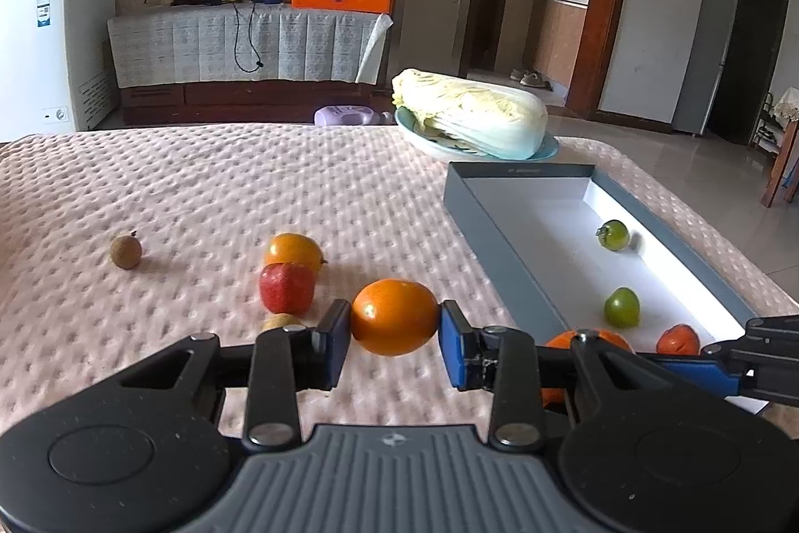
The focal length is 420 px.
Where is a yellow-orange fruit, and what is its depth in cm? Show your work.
Location: (291, 247)
Opposite edges: (268, 246), (323, 258)
Apparent span = √((323 − 268)² + (258 − 246)²) = 56 px
Real span ≈ 3.7 cm
Distance = focal length × real span / apparent span = 420 × 3.7 / 56 = 27.8 cm
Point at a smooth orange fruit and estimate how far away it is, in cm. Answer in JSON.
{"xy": [394, 318], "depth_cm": 13.8}
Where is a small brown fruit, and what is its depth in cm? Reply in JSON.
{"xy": [125, 252], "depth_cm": 25.0}
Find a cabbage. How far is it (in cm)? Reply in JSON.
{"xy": [468, 119], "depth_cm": 46.3}
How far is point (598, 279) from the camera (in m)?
0.307
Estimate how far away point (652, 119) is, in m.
2.625
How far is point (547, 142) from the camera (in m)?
0.492
